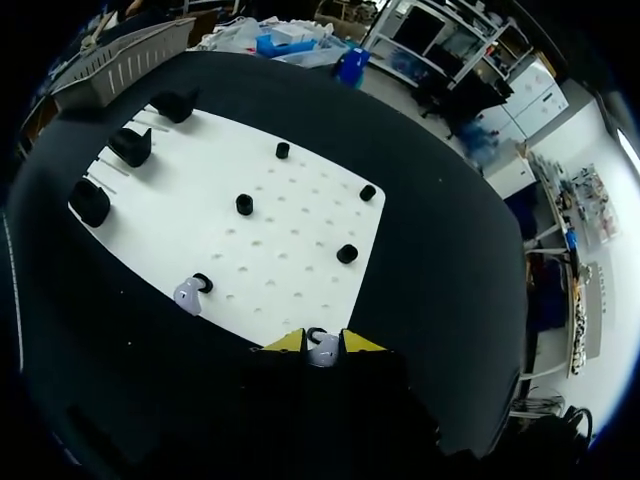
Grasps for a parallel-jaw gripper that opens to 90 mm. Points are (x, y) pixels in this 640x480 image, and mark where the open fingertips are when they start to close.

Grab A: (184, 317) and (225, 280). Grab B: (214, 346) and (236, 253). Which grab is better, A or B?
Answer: A

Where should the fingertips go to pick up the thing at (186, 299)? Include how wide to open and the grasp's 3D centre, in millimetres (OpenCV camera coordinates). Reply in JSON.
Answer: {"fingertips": [[174, 287], [225, 299]], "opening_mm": 36, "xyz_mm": [-77, 26, 112]}

